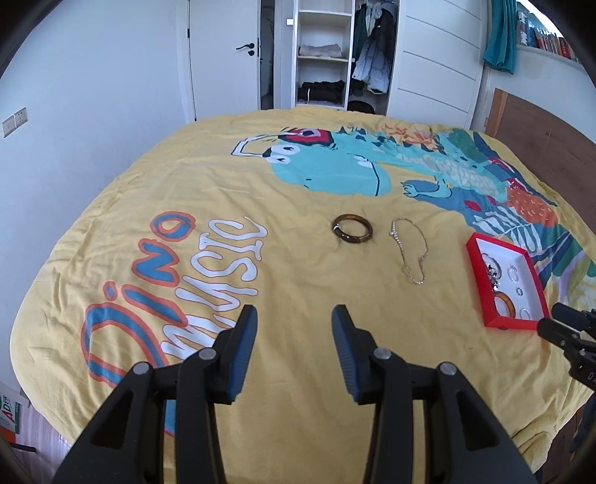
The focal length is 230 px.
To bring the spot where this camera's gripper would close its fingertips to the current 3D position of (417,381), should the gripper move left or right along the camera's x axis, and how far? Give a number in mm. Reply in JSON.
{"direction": "right", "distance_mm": 44}

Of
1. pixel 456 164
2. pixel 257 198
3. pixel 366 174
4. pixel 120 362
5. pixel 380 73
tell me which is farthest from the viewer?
pixel 380 73

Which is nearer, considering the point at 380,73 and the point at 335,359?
the point at 335,359

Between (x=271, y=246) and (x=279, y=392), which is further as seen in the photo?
(x=271, y=246)

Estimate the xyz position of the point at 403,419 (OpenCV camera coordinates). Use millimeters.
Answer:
(30, 47, 46)

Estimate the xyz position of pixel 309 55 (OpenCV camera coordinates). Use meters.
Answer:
(0.100, -1.331, 1.133)

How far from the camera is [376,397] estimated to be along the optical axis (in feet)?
0.210

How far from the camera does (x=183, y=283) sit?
0.312 meters

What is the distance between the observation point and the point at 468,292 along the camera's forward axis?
319 mm

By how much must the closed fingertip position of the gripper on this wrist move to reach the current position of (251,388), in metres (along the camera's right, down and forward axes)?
(-0.048, 0.119, 0.089)

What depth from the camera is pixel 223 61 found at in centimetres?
134.3

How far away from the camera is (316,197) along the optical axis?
0.481 metres

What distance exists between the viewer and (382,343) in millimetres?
268

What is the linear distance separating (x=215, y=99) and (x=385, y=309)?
216.5 cm

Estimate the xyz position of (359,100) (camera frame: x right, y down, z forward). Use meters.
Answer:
(0.578, -1.347, 1.669)

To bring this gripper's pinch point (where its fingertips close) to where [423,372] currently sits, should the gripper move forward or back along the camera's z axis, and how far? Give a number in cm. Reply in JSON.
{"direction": "back", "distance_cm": 6.3}

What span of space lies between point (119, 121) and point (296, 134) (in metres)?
1.365

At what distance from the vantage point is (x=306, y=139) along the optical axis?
72.5 centimetres

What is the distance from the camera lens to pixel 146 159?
0.689m

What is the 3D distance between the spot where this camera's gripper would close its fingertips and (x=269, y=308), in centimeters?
17.7

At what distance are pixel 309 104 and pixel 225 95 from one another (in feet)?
2.576

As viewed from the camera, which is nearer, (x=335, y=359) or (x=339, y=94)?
(x=335, y=359)

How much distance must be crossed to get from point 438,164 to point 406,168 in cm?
18.5

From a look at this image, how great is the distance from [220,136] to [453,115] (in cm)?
163.2

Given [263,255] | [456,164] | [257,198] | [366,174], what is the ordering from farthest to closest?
[456,164], [366,174], [257,198], [263,255]

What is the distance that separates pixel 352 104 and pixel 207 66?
4.396 ft

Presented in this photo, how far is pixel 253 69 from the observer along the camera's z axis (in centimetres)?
132.2
